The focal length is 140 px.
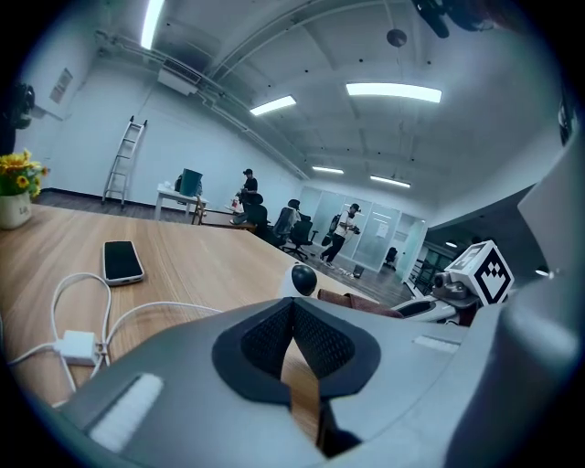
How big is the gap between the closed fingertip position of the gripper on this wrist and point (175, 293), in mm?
245

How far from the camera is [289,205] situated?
2.655 meters

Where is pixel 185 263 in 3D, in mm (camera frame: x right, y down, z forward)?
(-269, 81, 295)

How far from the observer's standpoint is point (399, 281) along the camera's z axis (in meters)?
3.976

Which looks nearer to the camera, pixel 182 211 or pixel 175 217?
pixel 175 217

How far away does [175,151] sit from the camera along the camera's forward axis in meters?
2.390

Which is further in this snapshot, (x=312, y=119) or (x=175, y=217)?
(x=312, y=119)

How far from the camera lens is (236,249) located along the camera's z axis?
0.513 metres

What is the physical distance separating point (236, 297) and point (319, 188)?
616.3 centimetres

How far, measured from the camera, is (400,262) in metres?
4.708

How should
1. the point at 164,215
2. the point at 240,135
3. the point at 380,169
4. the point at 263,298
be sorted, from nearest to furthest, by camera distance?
the point at 263,298 < the point at 164,215 < the point at 240,135 < the point at 380,169

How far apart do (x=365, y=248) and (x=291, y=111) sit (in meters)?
5.044

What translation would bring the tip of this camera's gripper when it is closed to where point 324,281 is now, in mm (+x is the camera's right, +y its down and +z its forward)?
(119, 140, 395)

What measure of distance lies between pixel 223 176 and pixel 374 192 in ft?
17.531

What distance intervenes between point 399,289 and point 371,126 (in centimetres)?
444.5

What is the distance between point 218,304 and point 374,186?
6.075m

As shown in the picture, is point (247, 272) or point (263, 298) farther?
point (247, 272)

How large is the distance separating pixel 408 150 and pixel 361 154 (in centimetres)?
156.5

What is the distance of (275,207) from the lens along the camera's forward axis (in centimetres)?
575.4

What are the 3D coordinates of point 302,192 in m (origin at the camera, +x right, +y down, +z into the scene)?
(0.484, -1.837, 6.314)

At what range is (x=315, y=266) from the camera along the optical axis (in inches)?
116.29

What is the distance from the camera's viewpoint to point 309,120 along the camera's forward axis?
3.329m

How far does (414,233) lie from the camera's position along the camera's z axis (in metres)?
4.309

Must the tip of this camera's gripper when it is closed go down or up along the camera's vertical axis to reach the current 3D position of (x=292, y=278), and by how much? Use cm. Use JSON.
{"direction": "down", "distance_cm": 3.2}

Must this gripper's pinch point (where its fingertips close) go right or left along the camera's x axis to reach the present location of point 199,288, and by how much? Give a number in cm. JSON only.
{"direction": "left", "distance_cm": 19.7}

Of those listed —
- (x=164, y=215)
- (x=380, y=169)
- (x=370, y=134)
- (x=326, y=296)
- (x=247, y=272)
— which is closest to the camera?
(x=326, y=296)

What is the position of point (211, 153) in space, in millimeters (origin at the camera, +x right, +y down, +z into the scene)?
(-2128, -2093, 3093)
